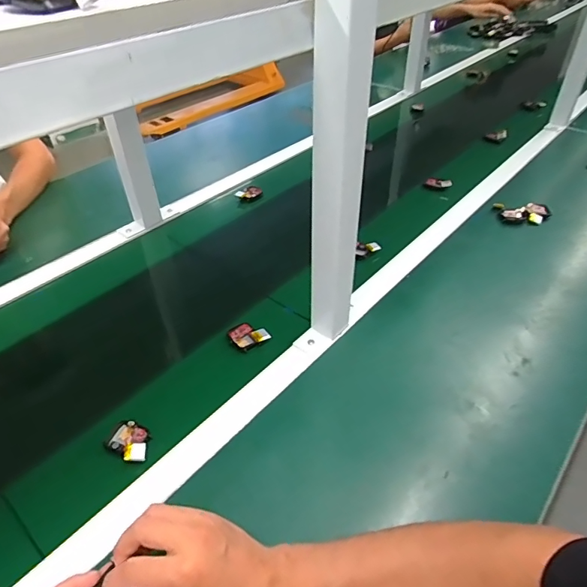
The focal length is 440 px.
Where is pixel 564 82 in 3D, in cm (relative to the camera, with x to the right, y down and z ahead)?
(61.2, -47.6, 100.6)

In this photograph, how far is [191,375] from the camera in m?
0.603

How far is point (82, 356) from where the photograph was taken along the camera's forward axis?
3.624 feet

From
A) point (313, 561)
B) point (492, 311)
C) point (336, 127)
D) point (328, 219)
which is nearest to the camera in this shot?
point (313, 561)

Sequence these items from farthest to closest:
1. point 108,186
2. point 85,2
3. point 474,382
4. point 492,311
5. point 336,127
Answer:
point 108,186 > point 492,311 > point 474,382 > point 336,127 > point 85,2

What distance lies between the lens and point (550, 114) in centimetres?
106.2

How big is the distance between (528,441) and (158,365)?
0.919 metres

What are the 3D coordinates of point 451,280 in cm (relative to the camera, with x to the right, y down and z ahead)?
(24.0, -2.0, 67.7)

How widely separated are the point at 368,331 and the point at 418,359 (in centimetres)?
7.3

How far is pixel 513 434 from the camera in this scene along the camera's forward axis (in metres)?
0.513

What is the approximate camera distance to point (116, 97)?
287 mm

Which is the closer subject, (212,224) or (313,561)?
(313,561)

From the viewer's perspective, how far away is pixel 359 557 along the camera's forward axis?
36.2cm

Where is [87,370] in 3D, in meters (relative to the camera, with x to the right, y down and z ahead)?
(-0.516, 0.193, 1.115)

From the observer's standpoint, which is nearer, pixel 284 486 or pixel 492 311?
pixel 284 486

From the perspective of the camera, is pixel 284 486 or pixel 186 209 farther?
pixel 186 209

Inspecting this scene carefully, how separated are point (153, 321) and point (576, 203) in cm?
106.3

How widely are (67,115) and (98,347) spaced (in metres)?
0.948

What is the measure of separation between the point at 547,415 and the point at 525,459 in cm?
7.6

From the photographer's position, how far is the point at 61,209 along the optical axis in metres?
0.966

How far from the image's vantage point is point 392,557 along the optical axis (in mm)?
357

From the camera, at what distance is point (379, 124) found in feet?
4.392

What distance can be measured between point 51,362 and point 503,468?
0.997 metres
